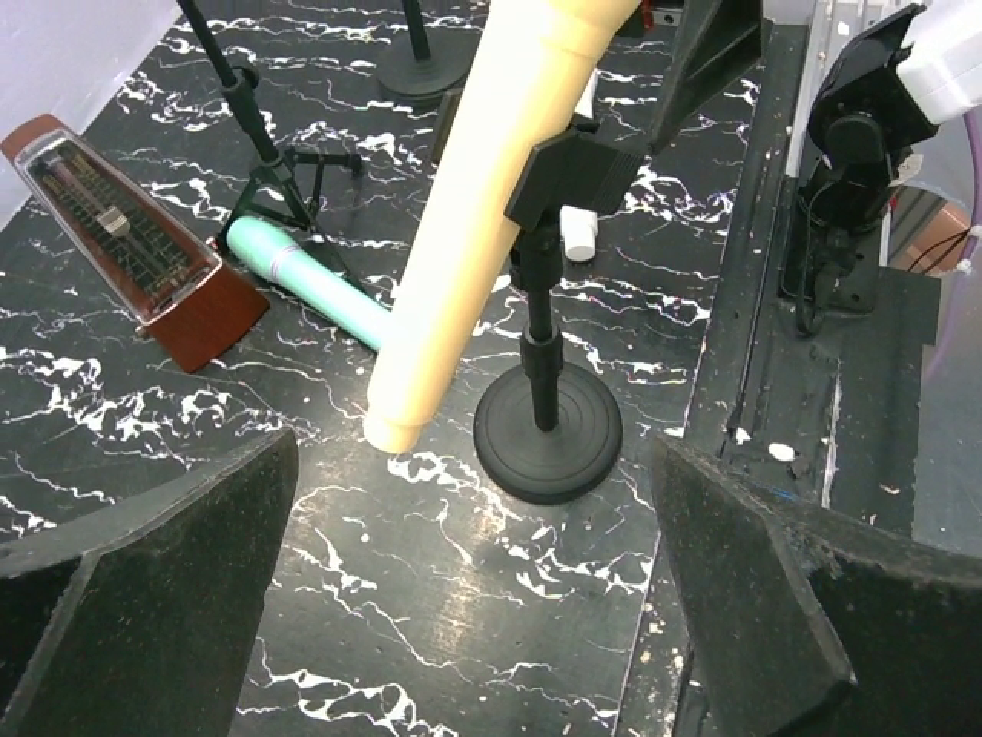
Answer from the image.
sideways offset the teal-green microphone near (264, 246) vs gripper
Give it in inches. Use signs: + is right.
-7.2

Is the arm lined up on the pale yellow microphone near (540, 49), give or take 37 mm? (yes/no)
no

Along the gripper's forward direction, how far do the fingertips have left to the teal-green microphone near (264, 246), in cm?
33.0

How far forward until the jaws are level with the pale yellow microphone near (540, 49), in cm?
9.2

